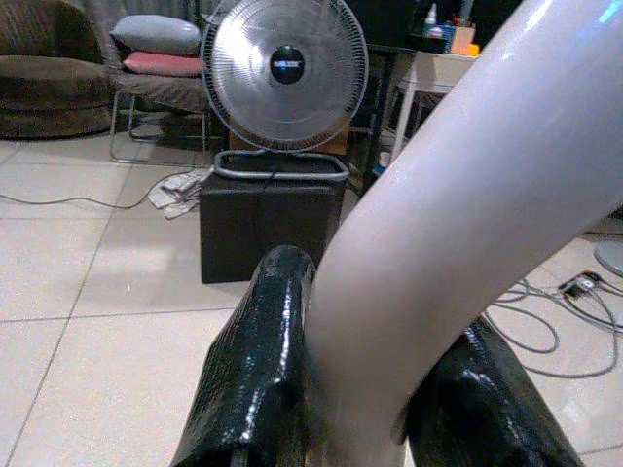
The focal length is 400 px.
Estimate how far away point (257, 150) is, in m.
1.238
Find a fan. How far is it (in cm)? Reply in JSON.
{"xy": [286, 60], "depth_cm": 97.1}
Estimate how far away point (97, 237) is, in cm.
120.6
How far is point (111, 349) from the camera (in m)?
0.868
